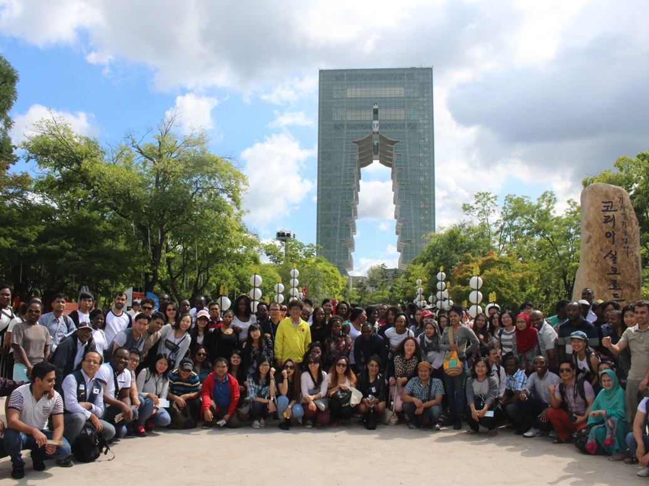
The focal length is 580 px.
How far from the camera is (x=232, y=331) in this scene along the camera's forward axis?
7738 millimetres

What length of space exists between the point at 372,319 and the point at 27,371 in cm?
515

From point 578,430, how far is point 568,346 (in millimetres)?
1222

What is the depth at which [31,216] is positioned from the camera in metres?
21.1

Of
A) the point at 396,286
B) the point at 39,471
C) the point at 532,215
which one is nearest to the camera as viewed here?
the point at 39,471

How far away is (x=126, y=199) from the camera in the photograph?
68.5 ft

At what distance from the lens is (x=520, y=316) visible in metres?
7.66

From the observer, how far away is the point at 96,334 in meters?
6.67

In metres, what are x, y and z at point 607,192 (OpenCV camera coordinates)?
(6.22, -1.12, 12.86)

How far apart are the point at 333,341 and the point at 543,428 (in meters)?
2.81

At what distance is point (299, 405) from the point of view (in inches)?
288

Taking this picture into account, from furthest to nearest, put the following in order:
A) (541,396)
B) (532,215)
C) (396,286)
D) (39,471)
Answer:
(396,286)
(532,215)
(541,396)
(39,471)

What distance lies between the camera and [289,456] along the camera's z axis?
5861 mm

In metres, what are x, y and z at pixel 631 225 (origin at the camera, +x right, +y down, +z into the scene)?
(6.67, -0.38, 12.69)

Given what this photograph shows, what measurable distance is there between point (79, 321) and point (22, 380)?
1.13 m

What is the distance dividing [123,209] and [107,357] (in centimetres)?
1533

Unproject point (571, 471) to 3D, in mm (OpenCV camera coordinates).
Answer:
(2302, 2142, 5456)

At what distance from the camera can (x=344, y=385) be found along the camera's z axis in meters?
7.37

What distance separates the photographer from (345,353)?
25.9ft

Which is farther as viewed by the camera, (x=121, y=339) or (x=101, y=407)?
(x=121, y=339)

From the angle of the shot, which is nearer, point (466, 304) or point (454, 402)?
point (454, 402)

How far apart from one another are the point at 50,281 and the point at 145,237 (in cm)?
536

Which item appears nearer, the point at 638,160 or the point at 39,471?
the point at 39,471
